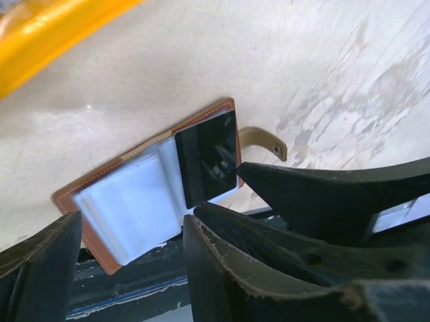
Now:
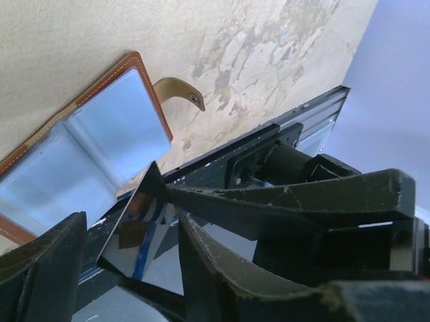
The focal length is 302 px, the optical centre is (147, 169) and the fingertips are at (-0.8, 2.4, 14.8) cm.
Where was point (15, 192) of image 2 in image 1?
[103, 196]
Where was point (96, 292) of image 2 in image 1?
[139, 316]
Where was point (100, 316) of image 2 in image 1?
out of view
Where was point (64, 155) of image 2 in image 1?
[150, 174]
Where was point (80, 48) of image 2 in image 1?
[190, 83]
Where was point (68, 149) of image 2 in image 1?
[156, 170]
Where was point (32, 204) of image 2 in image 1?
[112, 212]
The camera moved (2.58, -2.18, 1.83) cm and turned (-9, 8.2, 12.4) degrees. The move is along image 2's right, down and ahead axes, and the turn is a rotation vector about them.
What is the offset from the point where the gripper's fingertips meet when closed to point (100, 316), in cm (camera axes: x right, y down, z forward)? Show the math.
Same point in image 1: out of view, so can't triangulate
Depth by eye: about 36.1 cm
Right of the camera = (x - centre x) * depth / focal length = (100 - 147) * 36.1 / 302 = -5.6 cm
Down from the camera = (y - centre y) * depth / focal length = (316 - 169) * 36.1 / 302 = 17.6 cm
Offset = (right, down, depth) - fingertips = (-5.6, 17.6, 36.1) - (-0.8, 2.4, 14.8) = (-4.8, 15.2, 21.3) cm
Is that point where the fingertips would close? no
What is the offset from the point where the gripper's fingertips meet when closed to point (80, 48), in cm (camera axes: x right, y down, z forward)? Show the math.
Same point in image 1: (190, 83)
Lens distortion: small
Corrected for the turn = (190, 83) rotated by (9, -8.2, -12.4) degrees = (122, 27)
Parallax in x = 122 - 80 = 42 px
Pixels from centre = 122 - 147 = -25 px
Depth = (focal length * move right - pixels from centre * move ahead) / parallax = (302 * 2.58 - (-25) * 1.83) / 42 = (779.16 - (-45.75)) / 42 = 824.91 / 42 = 19.6 cm
Right of the camera = (x - centre x) * depth / focal length = (80 - 147) * 19.6 / 302 = -4.3 cm
Down from the camera = (y - centre y) * depth / focal length = (48 - 169) * 19.6 / 302 = -7.9 cm
Offset = (right, down, depth) - fingertips = (-4.3, -7.9, 19.6) - (-0.8, 2.4, 14.8) = (-3.5, -10.3, 4.8) cm
Is that point where the fingertips would close? no
